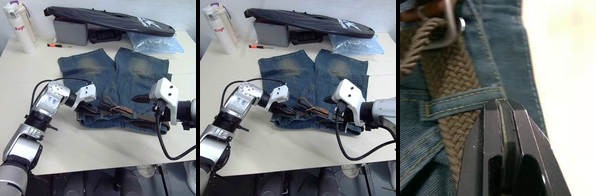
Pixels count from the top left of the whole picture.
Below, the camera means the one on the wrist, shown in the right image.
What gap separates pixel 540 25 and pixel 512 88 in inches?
3.41

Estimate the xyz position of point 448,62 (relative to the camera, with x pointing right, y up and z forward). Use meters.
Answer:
(-0.031, 0.022, 0.101)

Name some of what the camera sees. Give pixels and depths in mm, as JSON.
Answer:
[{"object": "silver buckle", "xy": [450, 25], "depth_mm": 93}, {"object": "belt", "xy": [447, 78], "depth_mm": 97}]

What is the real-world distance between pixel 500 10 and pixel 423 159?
135 mm

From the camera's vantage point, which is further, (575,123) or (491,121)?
(575,123)

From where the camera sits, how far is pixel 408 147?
82 millimetres

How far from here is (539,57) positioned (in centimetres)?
14.4

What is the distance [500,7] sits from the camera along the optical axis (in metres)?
0.146

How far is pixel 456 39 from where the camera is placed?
106 millimetres

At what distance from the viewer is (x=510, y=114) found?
72 millimetres

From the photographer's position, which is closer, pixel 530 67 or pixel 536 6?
pixel 530 67

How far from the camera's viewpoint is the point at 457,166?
8.2 centimetres

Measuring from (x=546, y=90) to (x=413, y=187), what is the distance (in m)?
0.109

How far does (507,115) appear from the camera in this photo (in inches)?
2.82

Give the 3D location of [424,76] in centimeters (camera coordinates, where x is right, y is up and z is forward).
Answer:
(-4.5, 1.3, 9.7)

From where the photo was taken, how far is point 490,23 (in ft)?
0.439

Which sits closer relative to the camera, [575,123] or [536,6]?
[575,123]
